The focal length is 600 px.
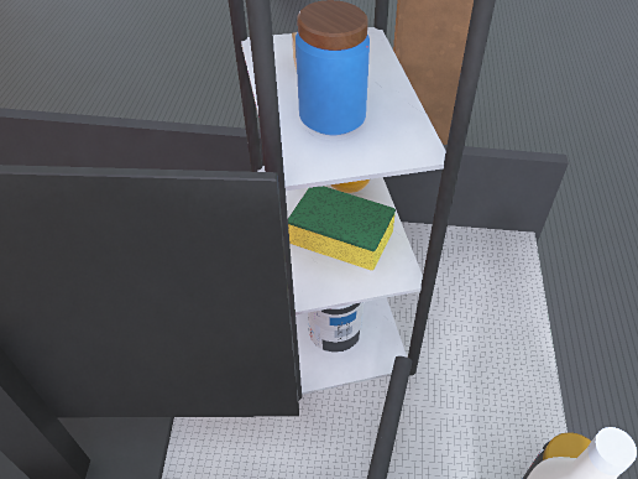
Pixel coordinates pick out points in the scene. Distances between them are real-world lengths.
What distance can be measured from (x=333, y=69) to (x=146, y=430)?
1.631 feet

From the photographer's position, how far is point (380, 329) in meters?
0.834

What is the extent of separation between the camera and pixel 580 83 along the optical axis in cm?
244.7

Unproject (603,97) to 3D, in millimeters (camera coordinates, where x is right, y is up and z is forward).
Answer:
(1188, 595, 2382)

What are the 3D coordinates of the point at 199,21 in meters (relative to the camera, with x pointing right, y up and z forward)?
(-0.521, 0.968, 2.754)

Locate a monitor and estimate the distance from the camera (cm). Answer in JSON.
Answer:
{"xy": [83, 327], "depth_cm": 51.3}

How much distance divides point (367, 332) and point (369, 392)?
9.1 cm

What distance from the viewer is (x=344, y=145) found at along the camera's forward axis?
1.764 feet

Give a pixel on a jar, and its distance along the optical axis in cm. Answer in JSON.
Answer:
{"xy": [331, 66], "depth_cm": 48.8}

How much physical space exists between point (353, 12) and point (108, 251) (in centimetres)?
26.7

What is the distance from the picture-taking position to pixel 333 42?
47.5 centimetres

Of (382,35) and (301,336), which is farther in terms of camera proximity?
(301,336)

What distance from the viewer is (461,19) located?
136.6 cm

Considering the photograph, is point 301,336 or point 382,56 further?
point 301,336

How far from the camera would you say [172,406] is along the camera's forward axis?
0.618 m

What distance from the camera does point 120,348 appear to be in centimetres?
53.6

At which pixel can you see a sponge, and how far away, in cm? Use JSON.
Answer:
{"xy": [341, 225], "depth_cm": 66.6}

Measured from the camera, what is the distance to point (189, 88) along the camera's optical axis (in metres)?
2.414

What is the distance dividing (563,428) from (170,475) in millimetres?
488
